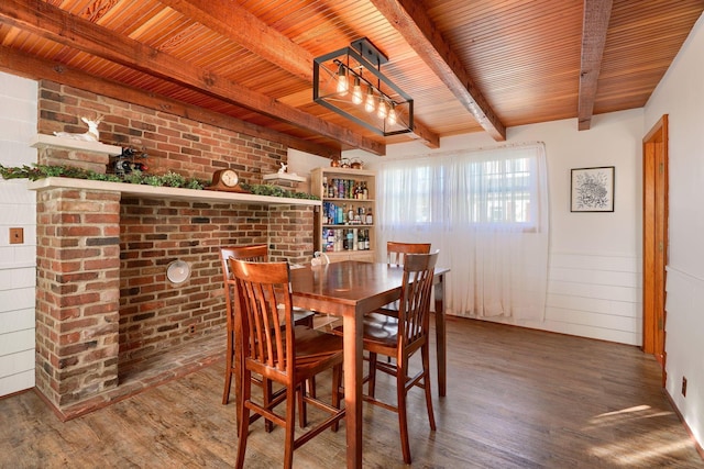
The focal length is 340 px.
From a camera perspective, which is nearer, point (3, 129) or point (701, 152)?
point (701, 152)

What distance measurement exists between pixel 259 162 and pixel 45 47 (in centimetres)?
200

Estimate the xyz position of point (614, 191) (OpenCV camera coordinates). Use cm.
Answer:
(264, -43, 340)

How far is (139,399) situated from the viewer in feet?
7.53

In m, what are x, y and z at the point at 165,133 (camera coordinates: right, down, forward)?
(-1.69, -0.92, 3.07)

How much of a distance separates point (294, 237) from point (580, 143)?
326 cm

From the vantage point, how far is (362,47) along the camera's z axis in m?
2.19

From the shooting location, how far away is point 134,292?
9.50 ft

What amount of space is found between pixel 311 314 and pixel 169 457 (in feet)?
3.86

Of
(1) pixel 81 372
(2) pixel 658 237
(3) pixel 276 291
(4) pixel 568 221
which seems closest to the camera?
(3) pixel 276 291

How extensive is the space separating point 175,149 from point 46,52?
3.51 feet

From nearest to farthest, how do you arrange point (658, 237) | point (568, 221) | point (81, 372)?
point (81, 372), point (658, 237), point (568, 221)

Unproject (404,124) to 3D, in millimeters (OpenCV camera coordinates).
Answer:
(510, -1074, 3299)

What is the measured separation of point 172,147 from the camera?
10.2ft

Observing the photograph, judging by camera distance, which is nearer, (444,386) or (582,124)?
(444,386)

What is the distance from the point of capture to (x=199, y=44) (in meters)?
2.22

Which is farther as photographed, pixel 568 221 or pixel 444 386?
pixel 568 221

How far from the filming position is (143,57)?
7.17 ft

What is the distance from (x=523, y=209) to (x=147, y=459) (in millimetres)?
3914

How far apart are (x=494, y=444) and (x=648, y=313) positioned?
8.05 ft

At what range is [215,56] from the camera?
7.79 ft

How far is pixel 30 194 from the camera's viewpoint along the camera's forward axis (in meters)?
2.36

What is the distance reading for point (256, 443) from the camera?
1870mm
